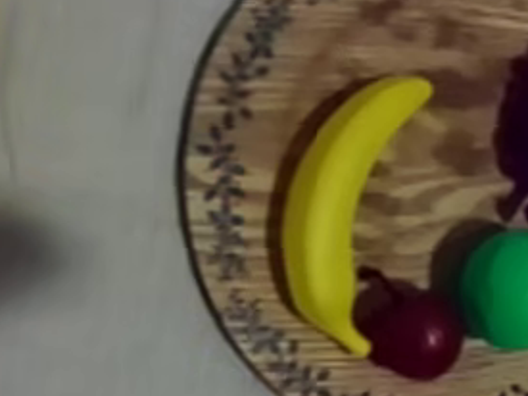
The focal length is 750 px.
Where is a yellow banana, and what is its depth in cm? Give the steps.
Position in the image: (350, 143)
Endpoints: (316, 325), (374, 82)
Apparent span = √((374 − 316)² + (325 − 82)²) = 250 px
Real span ≈ 13.6 cm
Depth = focal length × real span / apparent span = 750 × 13.6 / 250 = 40.8 cm
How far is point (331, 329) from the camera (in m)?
0.40
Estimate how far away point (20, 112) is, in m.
0.36
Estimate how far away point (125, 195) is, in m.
0.38
